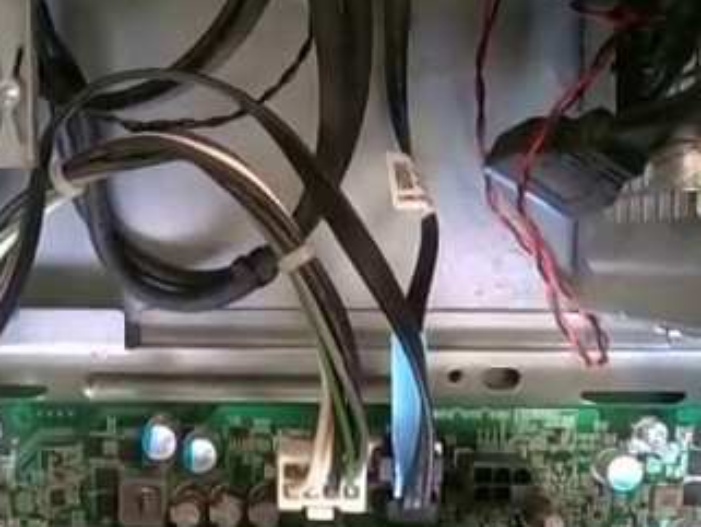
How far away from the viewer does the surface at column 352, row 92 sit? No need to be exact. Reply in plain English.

Maybe 16 centimeters.

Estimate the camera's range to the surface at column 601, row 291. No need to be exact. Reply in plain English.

About 20 centimeters from the camera.

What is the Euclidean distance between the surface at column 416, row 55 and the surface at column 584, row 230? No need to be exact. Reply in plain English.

Around 6 centimeters.

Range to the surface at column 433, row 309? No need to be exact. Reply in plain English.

Roughly 22 centimeters.

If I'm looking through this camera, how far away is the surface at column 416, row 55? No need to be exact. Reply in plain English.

Its depth is about 22 centimeters.

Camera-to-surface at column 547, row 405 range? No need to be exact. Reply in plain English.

It's about 21 centimeters away.

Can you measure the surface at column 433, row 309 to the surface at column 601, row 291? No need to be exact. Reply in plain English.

4 centimeters or so.

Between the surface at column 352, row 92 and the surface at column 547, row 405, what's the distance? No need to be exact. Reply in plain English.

Approximately 9 centimeters.

